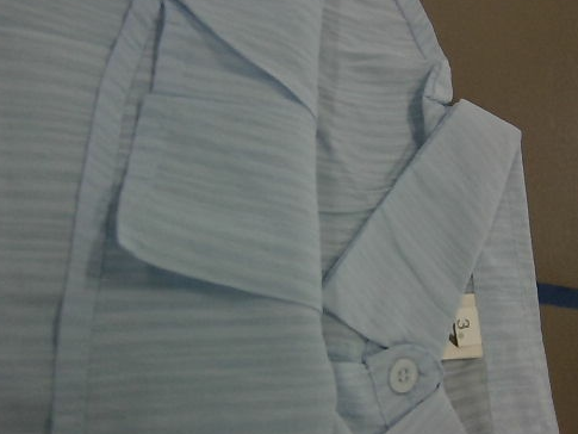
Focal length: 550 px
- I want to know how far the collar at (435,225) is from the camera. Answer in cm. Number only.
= 22.4
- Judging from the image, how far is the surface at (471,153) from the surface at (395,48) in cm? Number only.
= 5.7
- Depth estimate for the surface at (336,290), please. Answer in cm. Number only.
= 19.5
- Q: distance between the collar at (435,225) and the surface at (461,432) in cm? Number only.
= 7.9
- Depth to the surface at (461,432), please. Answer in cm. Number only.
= 21.1
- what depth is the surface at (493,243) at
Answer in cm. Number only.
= 24.0
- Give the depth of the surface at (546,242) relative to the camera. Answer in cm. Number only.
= 26.3
